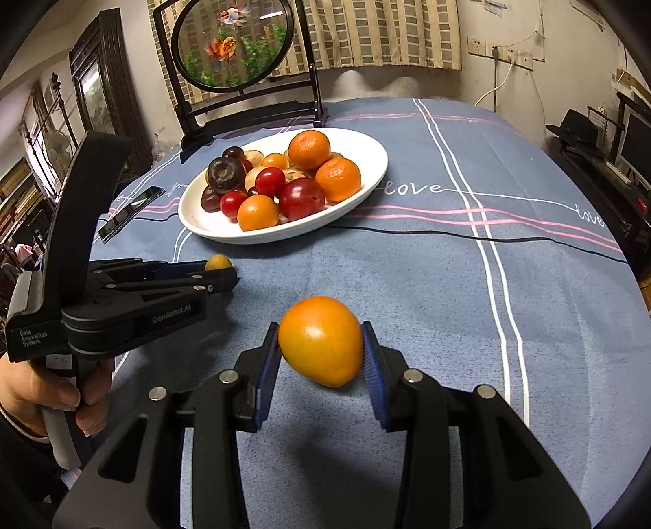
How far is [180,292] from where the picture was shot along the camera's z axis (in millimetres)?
117

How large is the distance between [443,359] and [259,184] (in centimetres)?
20.6

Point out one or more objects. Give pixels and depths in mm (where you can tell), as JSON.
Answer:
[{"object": "round screen", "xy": [234, 45]}, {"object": "orange fruit", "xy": [322, 341], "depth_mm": 98}]

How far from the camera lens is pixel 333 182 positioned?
22.1 cm

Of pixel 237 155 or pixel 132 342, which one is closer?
pixel 132 342

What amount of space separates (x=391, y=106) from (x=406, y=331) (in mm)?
527

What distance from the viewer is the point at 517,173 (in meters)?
0.239

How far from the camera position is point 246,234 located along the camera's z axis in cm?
19.2

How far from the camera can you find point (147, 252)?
26.3cm

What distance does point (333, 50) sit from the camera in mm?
757

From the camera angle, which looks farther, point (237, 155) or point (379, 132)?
point (379, 132)

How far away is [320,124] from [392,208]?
0.315 meters

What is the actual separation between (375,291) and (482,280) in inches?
3.30

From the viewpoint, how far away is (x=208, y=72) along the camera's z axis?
404 mm

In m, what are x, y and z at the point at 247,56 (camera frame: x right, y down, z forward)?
(-0.161, -0.452, 0.381)

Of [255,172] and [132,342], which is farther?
[255,172]

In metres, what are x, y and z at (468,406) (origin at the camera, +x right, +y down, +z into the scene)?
(0.049, 0.047, 0.064)

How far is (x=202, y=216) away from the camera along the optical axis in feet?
0.895
